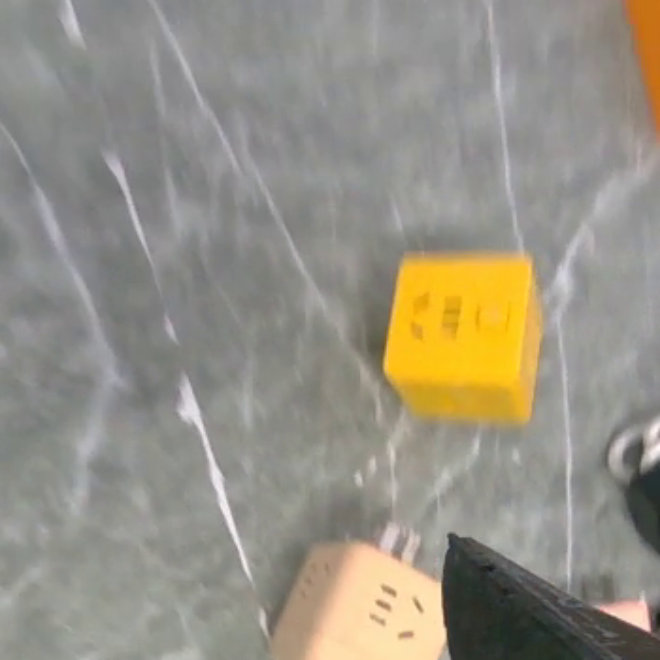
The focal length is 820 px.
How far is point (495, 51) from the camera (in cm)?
46.9
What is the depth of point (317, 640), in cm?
32.8
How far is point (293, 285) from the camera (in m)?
0.408
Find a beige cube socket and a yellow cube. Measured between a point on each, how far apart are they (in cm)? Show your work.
Beige cube socket: at (363, 634), depth ≈ 33.1 cm
Yellow cube: at (468, 313), depth ≈ 35.7 cm
Gap in the image plane ≈ 14.4 cm
Depth gap = 35.7 - 33.1 = 2.6 cm
Total distance = √(gap in the image plane² + depth gap²) = √(14.4² + 2.6²) = 14.6 cm
